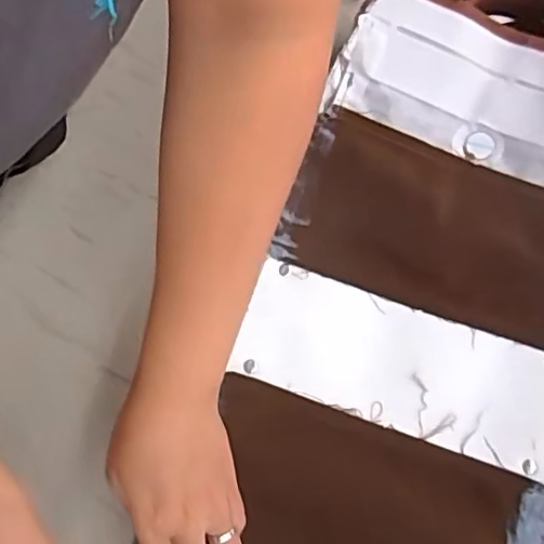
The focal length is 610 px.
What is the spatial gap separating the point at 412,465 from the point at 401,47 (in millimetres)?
290

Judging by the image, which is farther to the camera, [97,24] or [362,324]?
[362,324]

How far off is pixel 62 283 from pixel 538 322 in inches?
13.72

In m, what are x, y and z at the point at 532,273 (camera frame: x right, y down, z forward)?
(0.183, 0.002, 0.437)

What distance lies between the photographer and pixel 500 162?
1.476 feet

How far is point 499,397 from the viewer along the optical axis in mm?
420

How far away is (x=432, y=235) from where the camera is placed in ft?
1.437

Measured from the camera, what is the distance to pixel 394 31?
438 mm

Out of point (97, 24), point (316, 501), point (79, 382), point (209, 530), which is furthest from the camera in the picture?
point (79, 382)

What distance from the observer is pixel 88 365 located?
1.434 ft

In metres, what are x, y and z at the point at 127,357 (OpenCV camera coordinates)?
(-0.106, 0.063, 0.436)

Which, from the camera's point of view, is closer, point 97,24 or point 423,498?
point 97,24

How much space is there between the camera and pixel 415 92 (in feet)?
1.462

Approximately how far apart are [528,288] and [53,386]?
34.9cm

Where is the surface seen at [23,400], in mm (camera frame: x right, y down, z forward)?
(-182, 95, 431)

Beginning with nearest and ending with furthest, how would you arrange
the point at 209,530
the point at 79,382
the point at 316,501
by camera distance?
the point at 209,530, the point at 316,501, the point at 79,382

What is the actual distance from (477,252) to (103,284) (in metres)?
0.273

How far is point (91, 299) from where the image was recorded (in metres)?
0.449

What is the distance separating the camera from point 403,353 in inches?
16.85

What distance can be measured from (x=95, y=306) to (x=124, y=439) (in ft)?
0.464

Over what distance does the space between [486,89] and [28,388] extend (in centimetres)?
39.6

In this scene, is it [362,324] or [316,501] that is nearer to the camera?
[316,501]

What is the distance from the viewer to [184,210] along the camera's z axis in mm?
318
